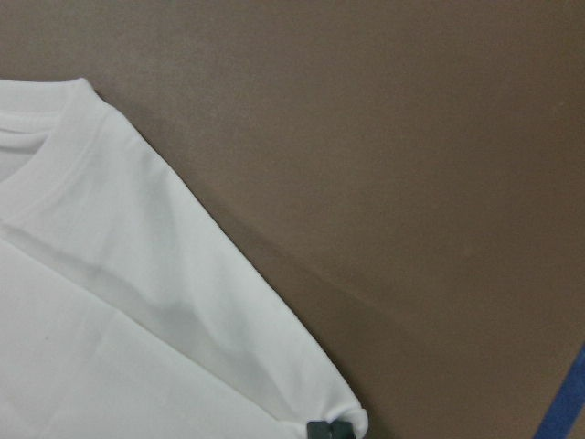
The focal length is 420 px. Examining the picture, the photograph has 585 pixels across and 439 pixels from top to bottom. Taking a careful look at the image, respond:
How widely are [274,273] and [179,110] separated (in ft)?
0.309

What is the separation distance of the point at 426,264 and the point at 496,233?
0.105ft

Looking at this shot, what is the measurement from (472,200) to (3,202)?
0.739 ft

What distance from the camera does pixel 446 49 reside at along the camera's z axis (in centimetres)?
19.4

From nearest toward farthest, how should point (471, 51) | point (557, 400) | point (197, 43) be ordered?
point (557, 400), point (471, 51), point (197, 43)

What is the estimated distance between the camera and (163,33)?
21.8cm

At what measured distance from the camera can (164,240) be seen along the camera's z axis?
0.658ft

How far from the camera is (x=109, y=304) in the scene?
0.204m

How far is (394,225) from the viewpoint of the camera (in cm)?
18.6

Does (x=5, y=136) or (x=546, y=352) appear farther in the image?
(x=5, y=136)

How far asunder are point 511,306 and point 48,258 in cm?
21.5

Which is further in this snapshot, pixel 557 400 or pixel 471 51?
pixel 471 51

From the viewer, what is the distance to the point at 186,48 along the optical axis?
0.214 meters

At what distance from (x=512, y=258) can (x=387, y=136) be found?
7.4 centimetres

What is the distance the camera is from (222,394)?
0.604 feet

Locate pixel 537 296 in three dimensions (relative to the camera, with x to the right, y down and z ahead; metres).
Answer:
(0.100, 0.032, 0.172)

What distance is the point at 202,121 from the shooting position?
20.7 cm

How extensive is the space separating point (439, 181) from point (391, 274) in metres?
0.046

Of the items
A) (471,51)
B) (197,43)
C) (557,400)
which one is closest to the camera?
(557,400)

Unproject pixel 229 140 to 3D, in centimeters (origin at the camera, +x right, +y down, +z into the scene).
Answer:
(-3.1, -3.7, 20.3)

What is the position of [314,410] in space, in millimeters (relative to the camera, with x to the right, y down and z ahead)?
(8, 75, 165)

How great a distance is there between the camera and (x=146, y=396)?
7.63 inches
